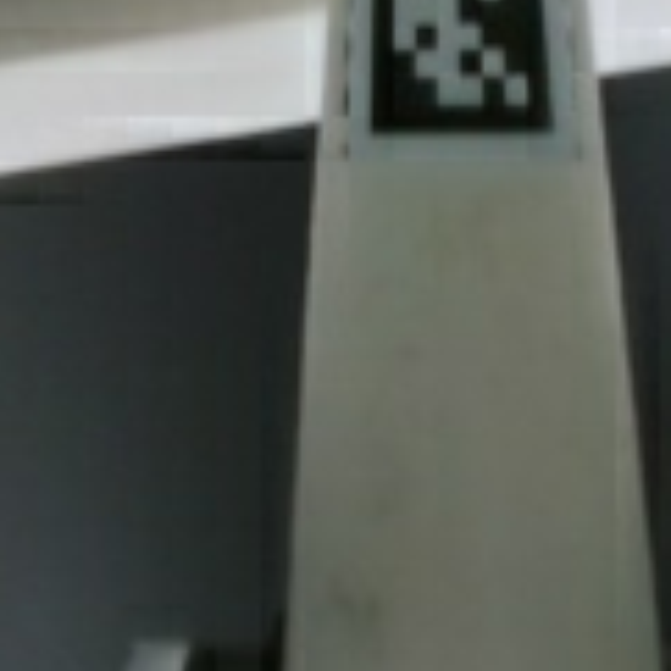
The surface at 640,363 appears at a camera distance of 31.8 centimetres.
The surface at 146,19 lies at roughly 23.5 centimetres from the camera.
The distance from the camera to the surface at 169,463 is 34.9 centimetres.
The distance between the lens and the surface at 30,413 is 33.8 centimetres.
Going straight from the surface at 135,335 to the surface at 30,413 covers 4.9 centimetres.
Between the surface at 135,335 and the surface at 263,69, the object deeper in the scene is the surface at 135,335.
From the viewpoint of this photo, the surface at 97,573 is 38.0 centimetres away.
